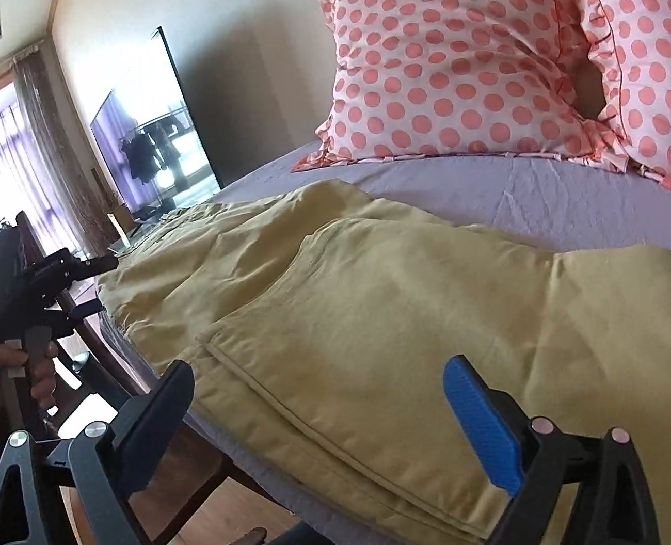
1. I'd like the distance from the camera to the pants seen at x=371, y=308. (Unit: centimeters) A rough figure will do.
About 22 cm.
2. What's nearer the camera in this picture, the surface at x=361, y=85 or the surface at x=476, y=318?
The surface at x=476, y=318.
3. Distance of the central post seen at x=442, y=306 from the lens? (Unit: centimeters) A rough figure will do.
I'd need a view that shows the central post, and this one doesn't.
